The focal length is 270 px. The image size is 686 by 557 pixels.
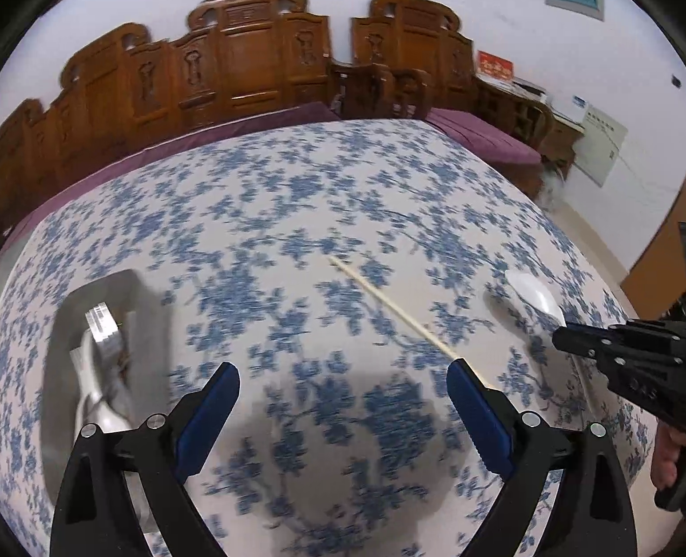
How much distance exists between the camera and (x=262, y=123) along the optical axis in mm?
871

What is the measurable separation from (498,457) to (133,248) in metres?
0.401

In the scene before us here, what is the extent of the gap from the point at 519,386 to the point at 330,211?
273 millimetres

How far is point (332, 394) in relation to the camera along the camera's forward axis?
18.3 cm

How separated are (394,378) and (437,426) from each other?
4.9 cm

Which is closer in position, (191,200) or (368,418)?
(368,418)

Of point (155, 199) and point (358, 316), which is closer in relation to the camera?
point (358, 316)

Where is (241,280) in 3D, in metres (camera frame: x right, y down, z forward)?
(-0.097, 0.001, 0.248)

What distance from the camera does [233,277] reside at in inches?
9.88

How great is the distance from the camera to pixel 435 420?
0.555 feet

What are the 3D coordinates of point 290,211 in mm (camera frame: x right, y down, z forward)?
(-64, -81, 319)

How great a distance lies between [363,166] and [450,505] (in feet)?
1.416

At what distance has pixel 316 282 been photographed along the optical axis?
249 mm

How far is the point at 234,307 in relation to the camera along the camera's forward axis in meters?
0.228

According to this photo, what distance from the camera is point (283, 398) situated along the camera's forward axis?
0.179 metres

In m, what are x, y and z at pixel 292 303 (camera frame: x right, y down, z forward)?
(-0.043, 0.022, 0.233)

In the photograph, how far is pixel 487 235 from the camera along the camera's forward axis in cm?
30.5

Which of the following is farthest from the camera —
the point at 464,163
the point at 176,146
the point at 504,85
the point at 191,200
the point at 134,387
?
the point at 504,85

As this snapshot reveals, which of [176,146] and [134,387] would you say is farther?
[176,146]

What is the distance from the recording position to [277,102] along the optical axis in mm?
967

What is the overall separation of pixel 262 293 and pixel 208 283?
2.33 inches

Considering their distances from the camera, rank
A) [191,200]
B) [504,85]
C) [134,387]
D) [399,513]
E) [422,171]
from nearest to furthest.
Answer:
[399,513]
[134,387]
[191,200]
[422,171]
[504,85]

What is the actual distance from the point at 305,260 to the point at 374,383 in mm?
136
